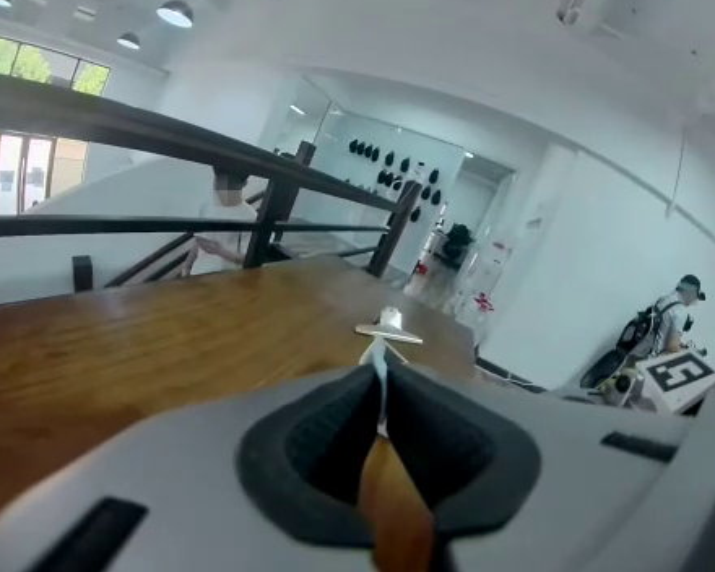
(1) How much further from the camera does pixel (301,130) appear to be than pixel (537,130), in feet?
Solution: 7.4 feet.
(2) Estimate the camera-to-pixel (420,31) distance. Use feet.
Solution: 5.2 feet.
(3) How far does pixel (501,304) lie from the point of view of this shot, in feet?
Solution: 7.0 feet.
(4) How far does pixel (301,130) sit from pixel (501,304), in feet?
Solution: 13.5 feet.
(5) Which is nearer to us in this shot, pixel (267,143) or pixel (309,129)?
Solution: Pixel (267,143).
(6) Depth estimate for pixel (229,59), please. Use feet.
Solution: 8.5 feet.
